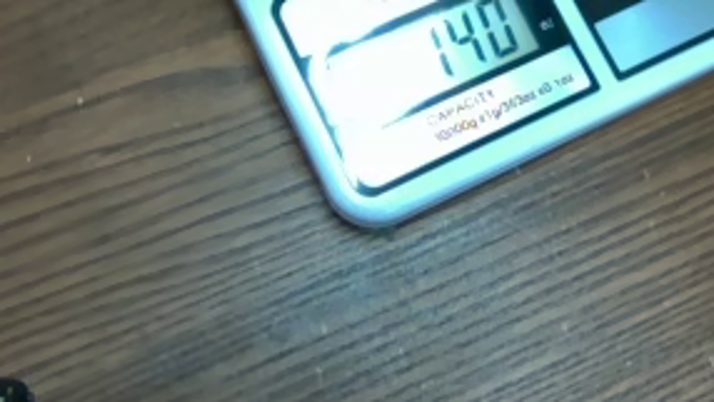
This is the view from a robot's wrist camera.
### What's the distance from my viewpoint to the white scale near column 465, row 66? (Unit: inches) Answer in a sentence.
The white scale near column 465, row 66 sits about 8.0 inches away.

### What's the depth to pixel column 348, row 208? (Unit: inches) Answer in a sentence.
That's 7.7 inches.

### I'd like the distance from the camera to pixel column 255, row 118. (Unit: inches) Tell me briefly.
8.6 inches from the camera.

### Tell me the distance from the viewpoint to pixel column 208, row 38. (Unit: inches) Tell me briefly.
8.8 inches, roughly.

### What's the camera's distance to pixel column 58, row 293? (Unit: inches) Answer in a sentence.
It's about 8.1 inches away.

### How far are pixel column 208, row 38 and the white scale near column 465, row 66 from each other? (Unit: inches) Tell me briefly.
roughly 2.8 inches

